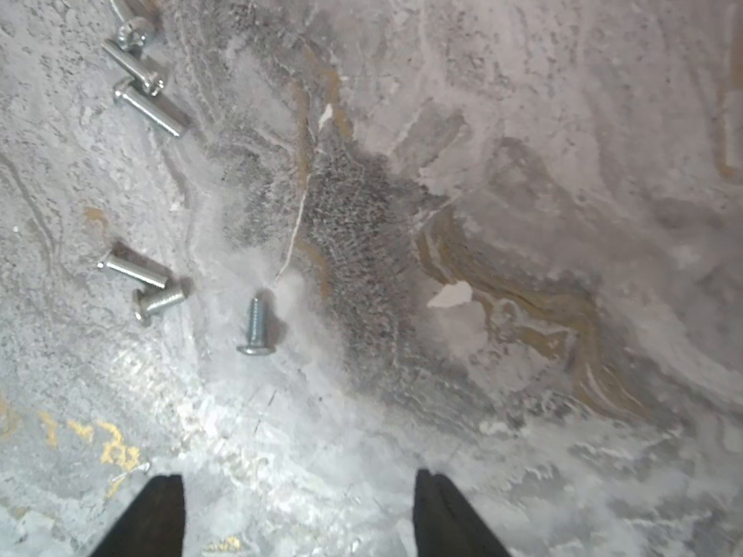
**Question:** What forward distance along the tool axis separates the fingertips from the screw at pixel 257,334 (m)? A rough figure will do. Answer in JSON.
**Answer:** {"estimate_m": 0.05}

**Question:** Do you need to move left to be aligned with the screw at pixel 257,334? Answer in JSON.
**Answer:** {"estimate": true}

